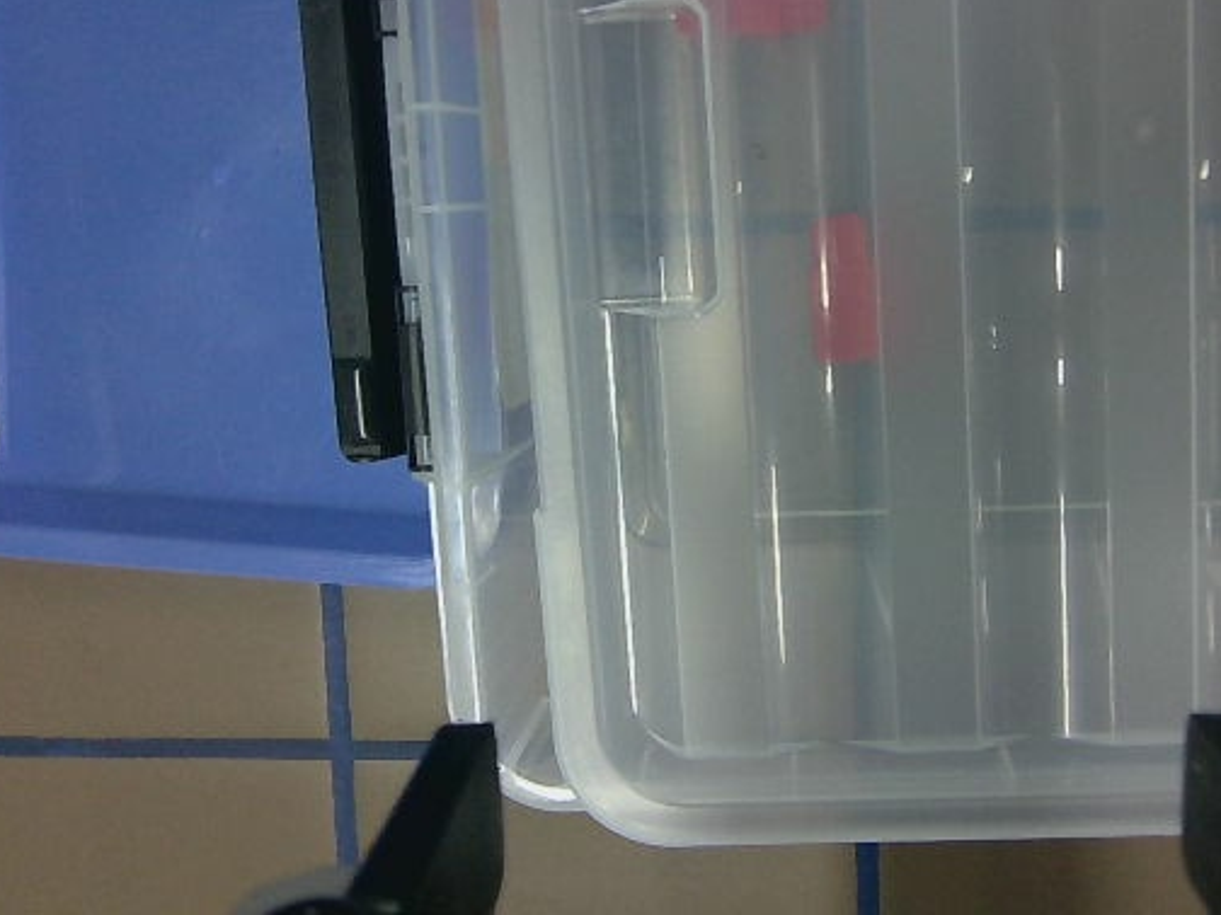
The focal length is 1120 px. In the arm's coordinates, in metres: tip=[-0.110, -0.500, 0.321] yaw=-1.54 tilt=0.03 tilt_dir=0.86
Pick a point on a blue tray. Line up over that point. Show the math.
Blue tray: at (146, 364)
Spot straight below the gripper: (800, 403)
Gap right in the image ≈ -0.284 m
Gap up in the image ≈ 0.022 m
Image right, in the arm's axes = (cos(yaw), sin(yaw)) = (cos(-1.54), sin(-1.54)) = (0.031, -1.000)
Image up, in the arm's axes = (-sin(yaw), cos(yaw)) = (1.000, 0.031)
Move = gap right × image right + gap up × image up = -0.284 × (0.031, -1.000) + 0.022 × (1.000, 0.031) = (0.013, 0.285) m
Goal = tip + move = (-0.110, -0.500) + (0.013, 0.285) = (-0.097, -0.215) m
Length of the move = √(0.013² + 0.285²) = 0.285 m
Already lined up (within 0.02 m)? 0.285 ≥ 0.02, so no
